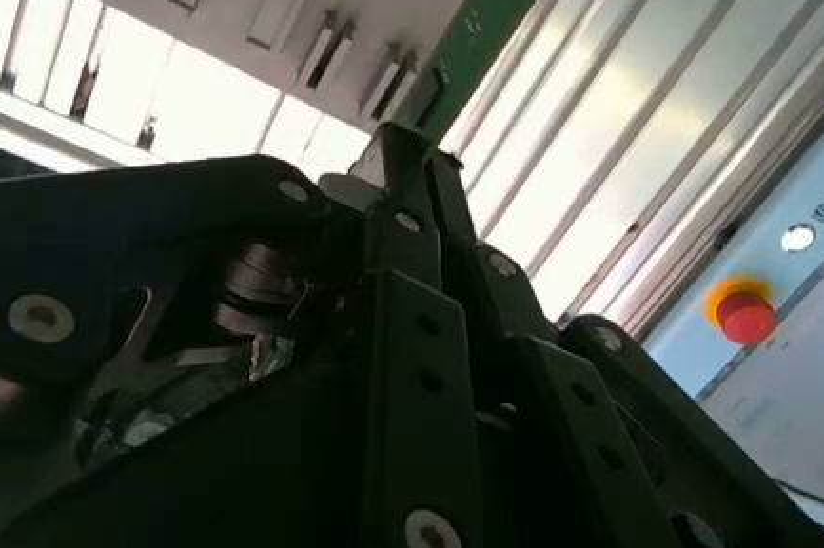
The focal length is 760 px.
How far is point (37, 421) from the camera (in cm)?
7.1
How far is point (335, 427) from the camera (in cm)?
8.2
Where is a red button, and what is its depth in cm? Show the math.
Location: (745, 314)
Endpoints: (722, 330), (771, 305)
Size in the image = √((771 - 722)² + (330 - 305)²) = 55 px
Real size ≈ 2.8 cm
Depth = focal length · real size / size in the image = 760 · 2.8 / 55 = 38.7 cm
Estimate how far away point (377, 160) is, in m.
0.15
